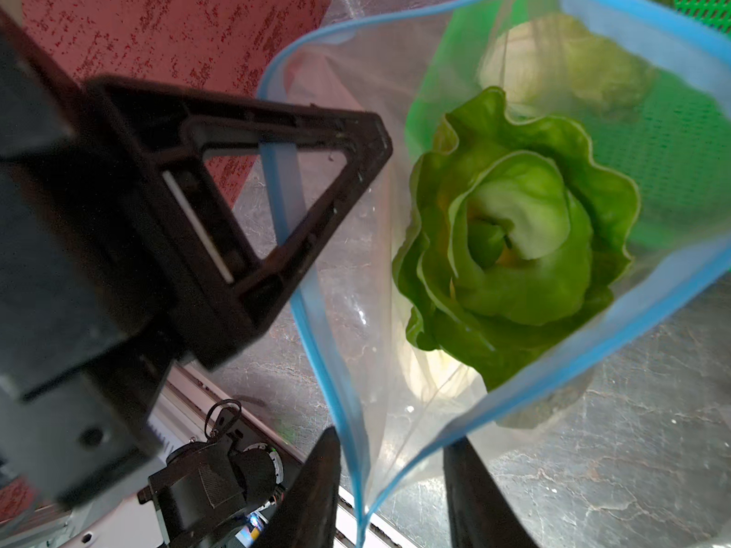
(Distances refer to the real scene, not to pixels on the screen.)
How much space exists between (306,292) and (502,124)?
0.11 meters

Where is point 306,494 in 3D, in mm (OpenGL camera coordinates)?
(-13, -45, -70)

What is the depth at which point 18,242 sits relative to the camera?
0.04m

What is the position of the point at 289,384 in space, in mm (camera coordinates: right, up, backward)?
(-103, -142, -440)

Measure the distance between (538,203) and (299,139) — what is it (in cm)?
9.9

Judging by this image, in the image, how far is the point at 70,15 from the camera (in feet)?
1.19

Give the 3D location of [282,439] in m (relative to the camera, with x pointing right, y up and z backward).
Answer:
(-0.109, -0.204, -0.426)

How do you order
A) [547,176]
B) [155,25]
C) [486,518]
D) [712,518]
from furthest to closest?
[155,25], [712,518], [547,176], [486,518]

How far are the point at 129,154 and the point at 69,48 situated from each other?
0.46 meters

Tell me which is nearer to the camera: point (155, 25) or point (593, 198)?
point (593, 198)

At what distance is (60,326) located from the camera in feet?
0.15

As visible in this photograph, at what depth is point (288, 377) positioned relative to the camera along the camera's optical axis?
0.44m

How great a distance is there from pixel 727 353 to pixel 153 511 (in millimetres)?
540

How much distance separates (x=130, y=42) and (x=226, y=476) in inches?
19.52

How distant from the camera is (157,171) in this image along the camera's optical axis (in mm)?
71

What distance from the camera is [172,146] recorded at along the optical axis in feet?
0.25

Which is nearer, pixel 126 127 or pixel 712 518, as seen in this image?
pixel 126 127

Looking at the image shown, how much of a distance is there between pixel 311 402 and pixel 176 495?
162 mm

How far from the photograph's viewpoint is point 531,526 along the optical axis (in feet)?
0.99

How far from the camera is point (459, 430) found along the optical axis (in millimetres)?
87

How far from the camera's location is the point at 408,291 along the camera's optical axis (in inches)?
5.77

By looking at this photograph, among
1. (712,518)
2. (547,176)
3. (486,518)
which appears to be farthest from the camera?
(712,518)

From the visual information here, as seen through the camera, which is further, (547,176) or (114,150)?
(547,176)
